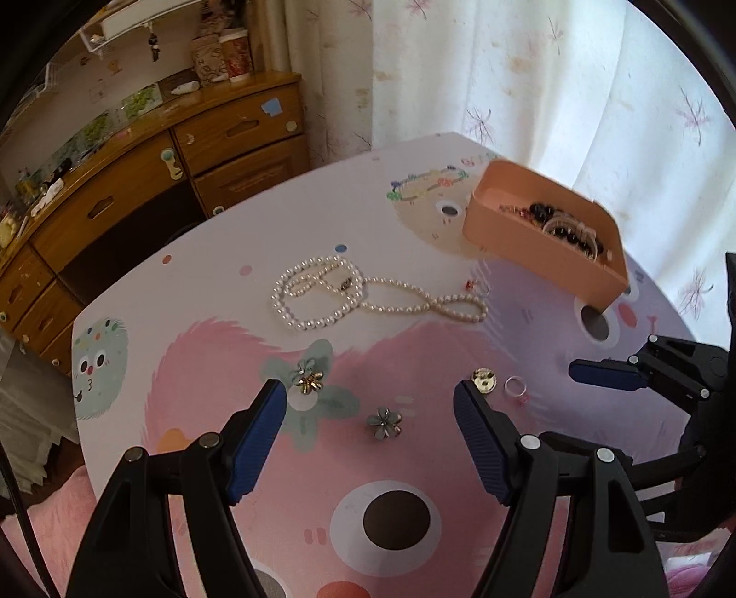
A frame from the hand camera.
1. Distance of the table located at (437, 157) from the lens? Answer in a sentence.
The table located at (437, 157) sits about 35.5 cm away.
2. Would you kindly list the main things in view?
There are pearl-like strands, flower-shaped ornaments, a ring, an open box of beaded items, black gripper parts, wooden drawers and curtains.
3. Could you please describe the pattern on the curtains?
The pale curtains have a scattered pattern of thin, reddish, branching plant-like sprigs.
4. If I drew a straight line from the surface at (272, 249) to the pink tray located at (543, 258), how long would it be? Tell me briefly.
Around 25.6 cm.
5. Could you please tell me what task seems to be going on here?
A robot seems to be sorting or tidying jewellery on a table, perhaps into a box.
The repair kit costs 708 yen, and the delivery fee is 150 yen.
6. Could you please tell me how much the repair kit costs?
708 yen
